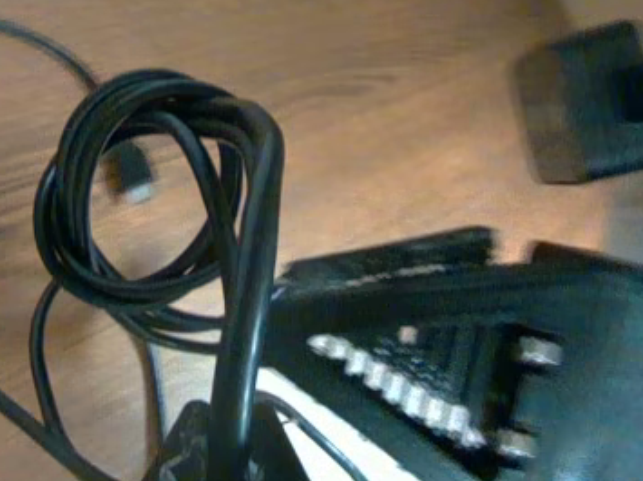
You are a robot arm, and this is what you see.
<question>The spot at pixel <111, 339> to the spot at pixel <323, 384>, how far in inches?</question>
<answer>approx. 7.8 in</answer>
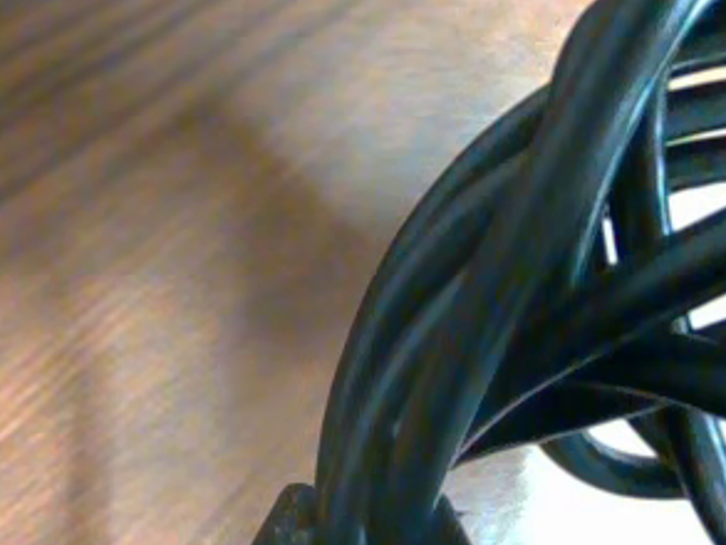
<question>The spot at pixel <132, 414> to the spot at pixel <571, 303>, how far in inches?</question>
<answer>approx. 4.5 in</answer>
